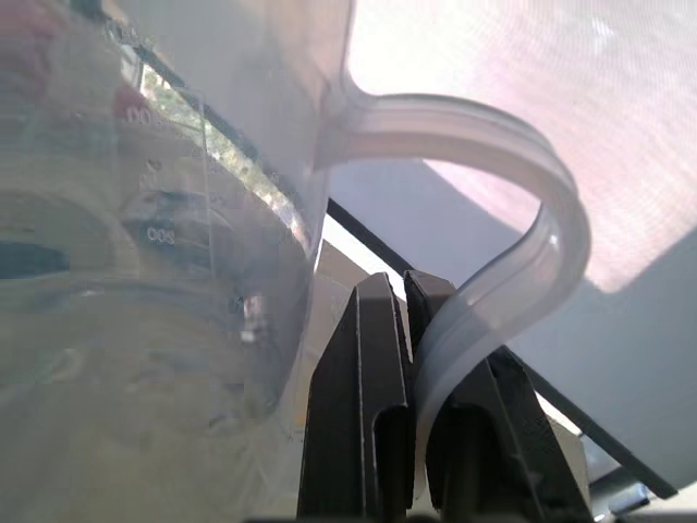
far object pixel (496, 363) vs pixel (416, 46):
pixel (416, 46)
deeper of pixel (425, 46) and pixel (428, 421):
pixel (425, 46)
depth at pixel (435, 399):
63 mm
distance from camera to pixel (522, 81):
474 mm
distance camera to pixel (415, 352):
72 mm
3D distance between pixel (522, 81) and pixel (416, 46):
134 mm
